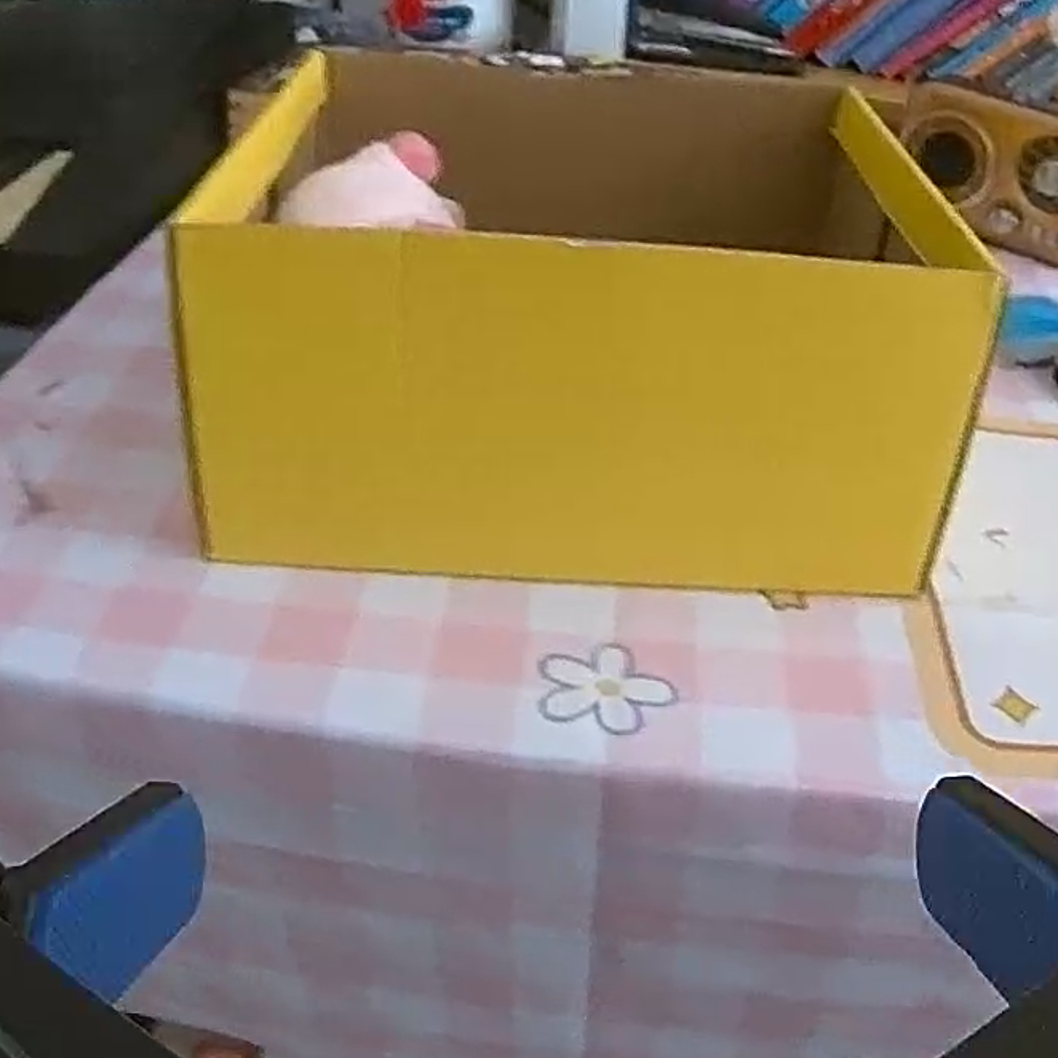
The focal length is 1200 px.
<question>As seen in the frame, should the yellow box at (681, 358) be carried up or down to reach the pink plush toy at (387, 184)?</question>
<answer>Up</answer>
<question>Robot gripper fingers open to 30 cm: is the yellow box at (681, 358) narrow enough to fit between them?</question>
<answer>Yes</answer>
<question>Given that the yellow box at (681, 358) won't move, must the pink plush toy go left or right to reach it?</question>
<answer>Right</answer>
